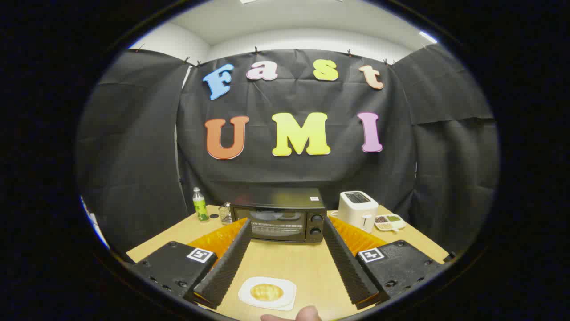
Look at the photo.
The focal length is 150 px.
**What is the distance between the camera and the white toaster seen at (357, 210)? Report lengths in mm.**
Approx. 447 mm

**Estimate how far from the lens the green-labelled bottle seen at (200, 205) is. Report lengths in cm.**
Approx. 57.0 cm

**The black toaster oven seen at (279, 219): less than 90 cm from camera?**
Yes

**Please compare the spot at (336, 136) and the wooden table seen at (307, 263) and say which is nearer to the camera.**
The wooden table seen at (307, 263)

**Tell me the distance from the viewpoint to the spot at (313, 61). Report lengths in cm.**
Approx. 81.9 cm

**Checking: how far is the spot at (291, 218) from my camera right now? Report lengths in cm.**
Approx. 44.0 cm

